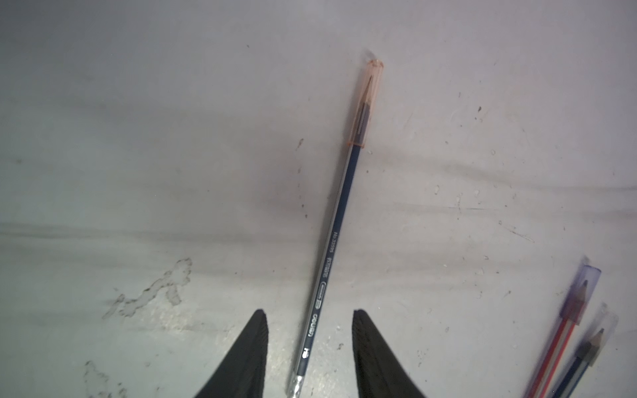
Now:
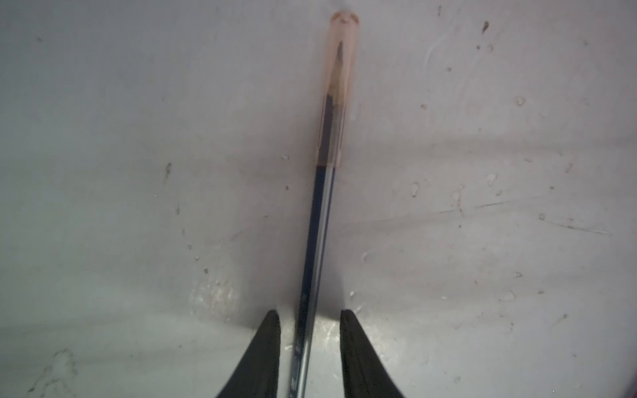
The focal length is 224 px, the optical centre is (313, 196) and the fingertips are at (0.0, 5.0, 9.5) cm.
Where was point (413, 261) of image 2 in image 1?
[430, 236]
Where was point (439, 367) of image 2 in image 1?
[437, 317]
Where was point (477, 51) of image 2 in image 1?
[475, 120]
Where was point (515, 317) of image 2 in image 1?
[483, 287]
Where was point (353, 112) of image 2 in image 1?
[411, 135]
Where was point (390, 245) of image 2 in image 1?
[419, 222]
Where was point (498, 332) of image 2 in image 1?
[473, 296]
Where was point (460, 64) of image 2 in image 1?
[466, 125]
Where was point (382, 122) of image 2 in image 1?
[425, 146]
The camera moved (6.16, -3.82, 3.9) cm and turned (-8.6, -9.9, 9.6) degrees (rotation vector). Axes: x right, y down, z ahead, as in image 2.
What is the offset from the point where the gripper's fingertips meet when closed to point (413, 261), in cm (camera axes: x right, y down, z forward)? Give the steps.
In image 1: (430, 236)
Lens distortion: small
With the camera's turn undone = (430, 236) rotated by (8.6, 9.9, -9.6) degrees = (486, 179)
Parallax in y = 179 - 261 = -82 px
Pixels from centre = 179 - 196 = -17 px
Depth = (focal length · move down - pixels from centre · move ahead) / parallax = (224 · (-3.82) - (-17) · 3.9) / (-82) = (-855.68 - (-66.3)) / (-82) = -789.38 / (-82) = 9.6 cm
Right of the camera ≈ 4.3 cm
Down from the camera ≈ 2.6 cm
Offset = (right, down, depth) - fingertips = (4.3, 2.6, 9.6) - (0.0, 5.0, 9.5) = (4.3, -2.4, 0.1) cm
Between the fingers? no
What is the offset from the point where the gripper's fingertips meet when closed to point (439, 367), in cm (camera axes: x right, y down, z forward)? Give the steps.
In image 1: (437, 317)
Lens distortion: small
With the camera's turn undone = (437, 317) rotated by (8.6, 9.9, -9.6) degrees = (501, 262)
Parallax in y = 262 - 367 = -105 px
Pixels from centre = 262 - 196 = 66 px
Depth = (focal length · move down - pixels from centre · move ahead) / parallax = (224 · (-3.82) - 66 · 3.9) / (-105) = (-855.68 - 257.4) / (-105) = -1113.08 / (-105) = 10.6 cm
Right of the camera ≈ 6.0 cm
Down from the camera ≈ 7.6 cm
Offset = (right, down, depth) - fingertips = (6.0, 7.6, 10.6) - (0.0, 5.0, 9.5) = (6.0, 2.6, 1.1) cm
Between the fingers? no
